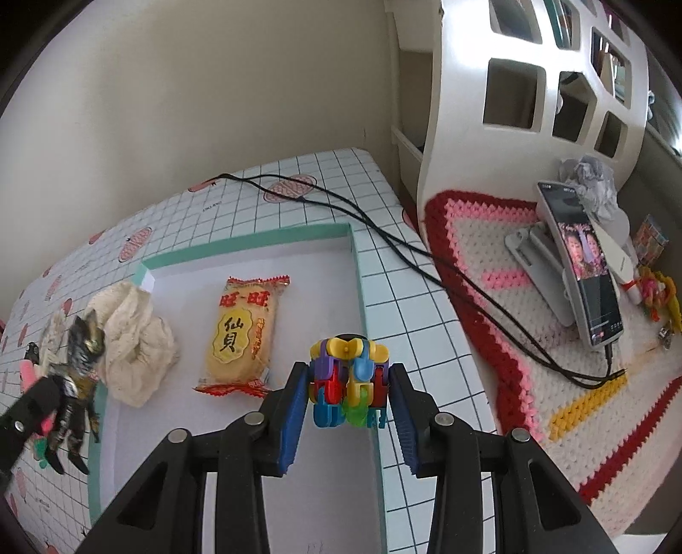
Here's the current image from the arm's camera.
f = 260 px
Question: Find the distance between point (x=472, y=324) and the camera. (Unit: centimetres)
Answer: The camera is separated from point (x=472, y=324) by 19.0 centimetres.

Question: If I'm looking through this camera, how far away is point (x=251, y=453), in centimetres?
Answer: Seen from the camera, point (x=251, y=453) lies at a depth of 6.3 centimetres.

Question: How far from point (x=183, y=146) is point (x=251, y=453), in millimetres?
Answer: Going straight from point (x=251, y=453) to point (x=183, y=146) covers 536 millimetres.

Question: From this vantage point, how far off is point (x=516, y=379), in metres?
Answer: Point (x=516, y=379) sits 0.152 metres from the camera.

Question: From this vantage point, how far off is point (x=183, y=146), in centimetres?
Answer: The distance from the camera to point (x=183, y=146) is 36.6 centimetres.

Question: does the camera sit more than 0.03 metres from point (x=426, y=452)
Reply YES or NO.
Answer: YES.

